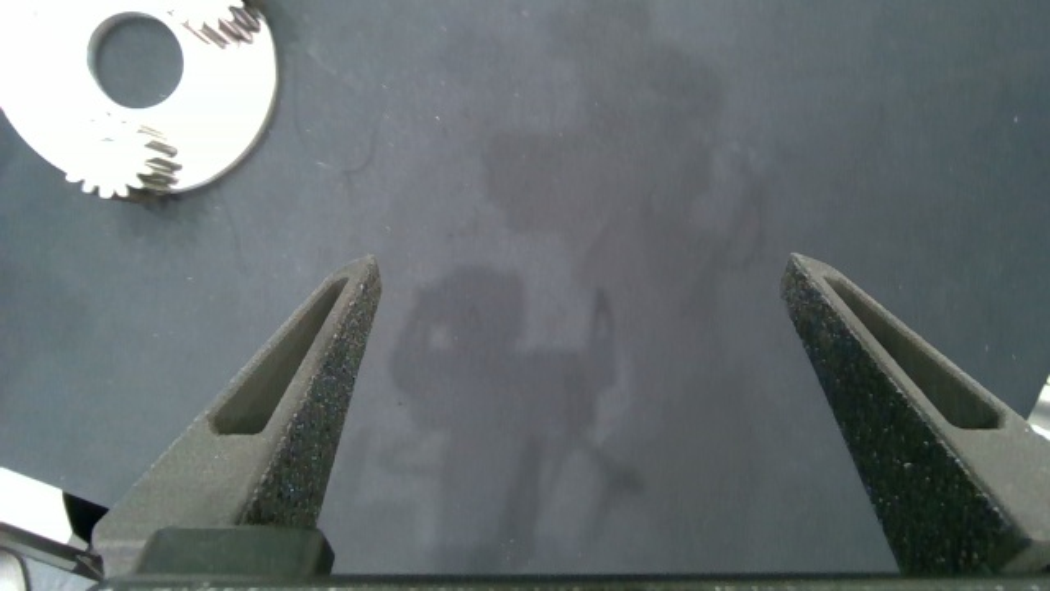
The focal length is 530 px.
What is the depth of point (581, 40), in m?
0.307
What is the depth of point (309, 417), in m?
0.087
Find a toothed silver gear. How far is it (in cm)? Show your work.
Location: (128, 171)
Edge pixels: (117, 197), (132, 123)
Size in pixels = sqrt((132 - 117)^2 + (197 - 123)^2) = 76 px
Physical size: about 3.7 cm
Distance = focal length * physical size / size in pixels = 530 * 3.7 / 76 = 25.8 cm
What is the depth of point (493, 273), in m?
0.310
